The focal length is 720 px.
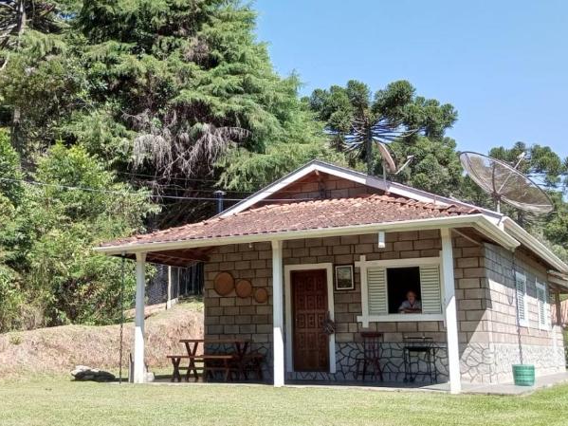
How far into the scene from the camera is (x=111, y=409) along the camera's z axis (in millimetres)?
7941

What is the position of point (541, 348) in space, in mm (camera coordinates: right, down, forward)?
(5478, 2893, 15740)

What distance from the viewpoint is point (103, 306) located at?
18.0 m

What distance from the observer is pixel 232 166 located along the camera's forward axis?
22.3 meters

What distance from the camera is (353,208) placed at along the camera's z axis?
12.0 meters

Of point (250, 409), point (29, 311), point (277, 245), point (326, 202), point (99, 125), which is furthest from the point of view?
point (99, 125)

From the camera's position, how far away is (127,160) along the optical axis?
21.8 meters

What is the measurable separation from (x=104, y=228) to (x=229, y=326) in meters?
6.50

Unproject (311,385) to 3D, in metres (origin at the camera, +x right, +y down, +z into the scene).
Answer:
(0.42, 2.70, 11.25)

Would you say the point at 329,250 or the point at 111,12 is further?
the point at 111,12

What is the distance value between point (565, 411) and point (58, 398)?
627 centimetres

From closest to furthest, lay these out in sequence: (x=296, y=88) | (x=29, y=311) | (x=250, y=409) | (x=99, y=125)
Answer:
(x=250, y=409) → (x=29, y=311) → (x=99, y=125) → (x=296, y=88)

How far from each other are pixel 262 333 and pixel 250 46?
45.1 feet

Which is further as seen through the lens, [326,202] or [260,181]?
[260,181]

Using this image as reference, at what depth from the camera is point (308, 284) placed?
13123mm

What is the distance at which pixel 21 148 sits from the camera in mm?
24078

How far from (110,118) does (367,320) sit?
1293 cm

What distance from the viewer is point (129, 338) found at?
53.7ft

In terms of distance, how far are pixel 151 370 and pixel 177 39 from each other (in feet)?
39.2

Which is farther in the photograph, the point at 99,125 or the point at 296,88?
the point at 296,88

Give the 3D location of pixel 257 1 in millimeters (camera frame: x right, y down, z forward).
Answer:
(-980, -7742, 26192)

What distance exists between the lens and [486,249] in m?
12.0

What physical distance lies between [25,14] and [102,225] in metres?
10.7
